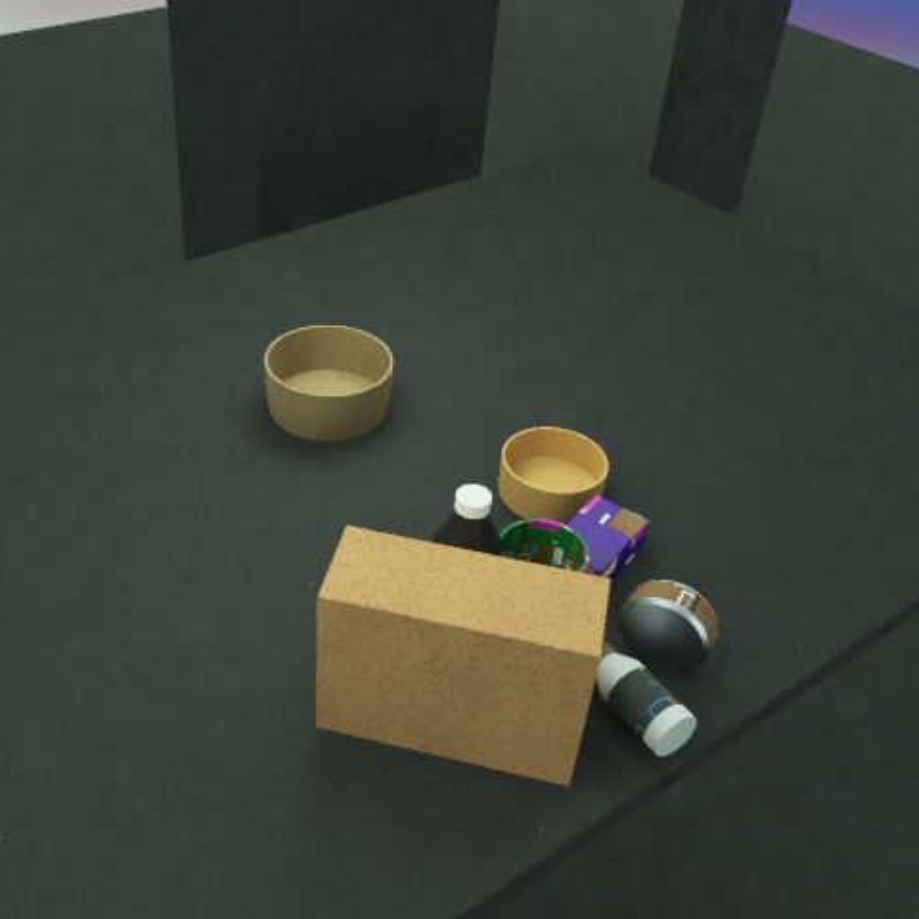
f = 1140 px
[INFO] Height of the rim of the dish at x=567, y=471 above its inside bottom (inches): 1.6
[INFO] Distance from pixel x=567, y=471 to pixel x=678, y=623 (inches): 11.7
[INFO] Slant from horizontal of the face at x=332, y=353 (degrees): 86
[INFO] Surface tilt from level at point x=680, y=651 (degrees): 90
